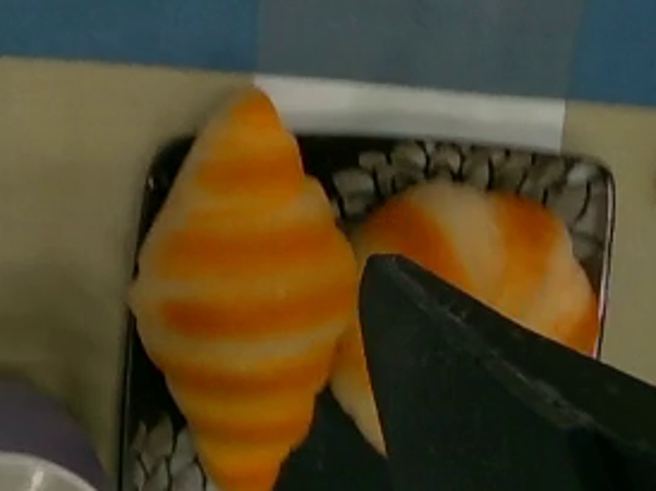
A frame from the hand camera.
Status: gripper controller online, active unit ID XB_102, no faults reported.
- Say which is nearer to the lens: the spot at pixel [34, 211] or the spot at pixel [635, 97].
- The spot at pixel [34, 211] is nearer the lens.
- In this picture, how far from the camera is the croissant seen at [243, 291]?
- I'd estimate 30.5 cm.
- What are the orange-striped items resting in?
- A dark-rimmed tray
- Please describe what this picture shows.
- The picture shows orange-striped, bread-like items in a dark-rimmed tray with a pebble-like pattern, with a dark gripper part extending in front of them.
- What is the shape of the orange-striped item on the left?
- It is wide in the middle and tapers towards both ends.
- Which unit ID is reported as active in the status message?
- XB_102
